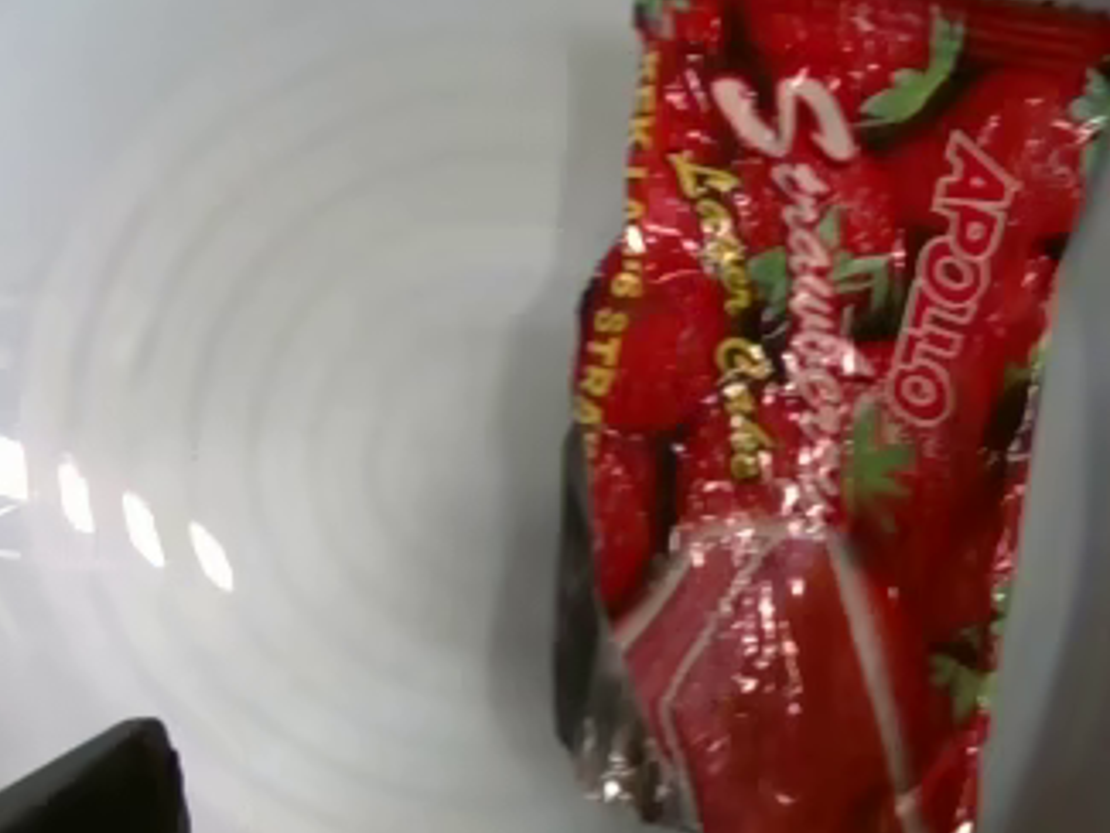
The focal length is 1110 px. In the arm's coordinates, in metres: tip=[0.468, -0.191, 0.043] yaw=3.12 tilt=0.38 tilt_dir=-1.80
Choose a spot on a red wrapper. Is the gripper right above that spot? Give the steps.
Red wrapper: pixel (831, 489)
Where the gripper would land: (649, 677)
Gap right in the image ≈ 0.020 m
Gap up in the image ≈ 0.019 m
Image right, in the arm's axes = (cos(yaw), sin(yaw)) = (cos(3.12), sin(3.12)) = (-1.000, 0.022)
Image up, in the arm's axes = (-sin(yaw), cos(yaw)) = (-0.022, -1.000)
Move = gap right × image right + gap up × image up = 0.020 × (-1.000, 0.022) + 0.019 × (-0.022, -1.000) = (-0.020, -0.019) m
Goal = tip + move = (0.468, -0.191) + (-0.020, -0.019) = (0.448, -0.210) m
Distance to move = √((-0.020)² + (-0.019)²) = 0.028 m
Lined up (within 0.02 m)? 0.028 ≥ 0.02, so no
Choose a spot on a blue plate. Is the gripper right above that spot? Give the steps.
Blue plate: pixel (203, 281)
Where the gripper would land: (649, 677)
Gap right in the image ≈ -0.052 m
Gap up in the image ≈ 0.042 m
Image right, in the arm's axes = (cos(yaw), sin(yaw)) = (cos(3.12), sin(3.12)) = (-1.000, 0.022)
Image up, in the arm's axes = (-sin(yaw), cos(yaw)) = (-0.022, -1.000)
Move = gap right × image right + gap up × image up = -0.052 × (-1.000, 0.022) + 0.042 × (-0.022, -1.000) = (0.051, -0.043) m
Goal = tip + move = (0.468, -0.191) + (0.051, -0.043) = (0.519, -0.234) m
Distance to move = √(0.051² + (-0.043)²) = 0.067 m
Lined up (within 0.02 m)? 0.067 ≥ 0.02, so no
